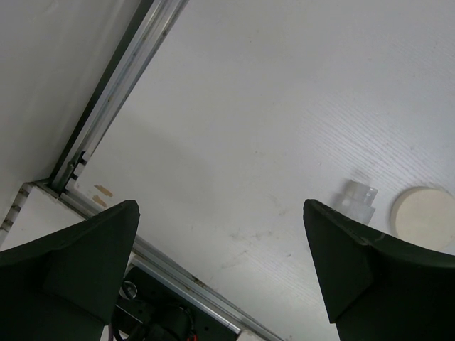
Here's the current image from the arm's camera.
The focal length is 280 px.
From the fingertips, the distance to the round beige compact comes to 36.6 cm.
